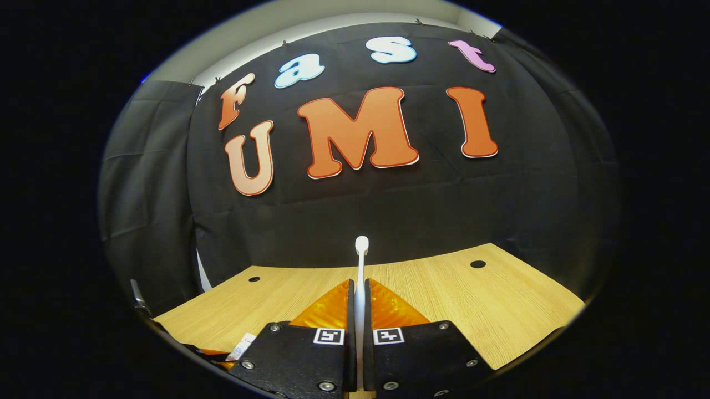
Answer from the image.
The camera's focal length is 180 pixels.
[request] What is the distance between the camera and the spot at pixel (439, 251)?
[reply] 23.0 inches.
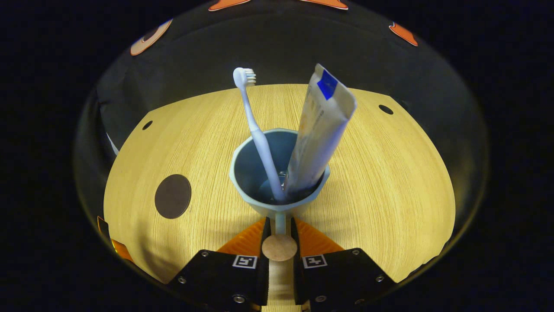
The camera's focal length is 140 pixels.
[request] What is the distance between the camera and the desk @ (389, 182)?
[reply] 7.1 inches.
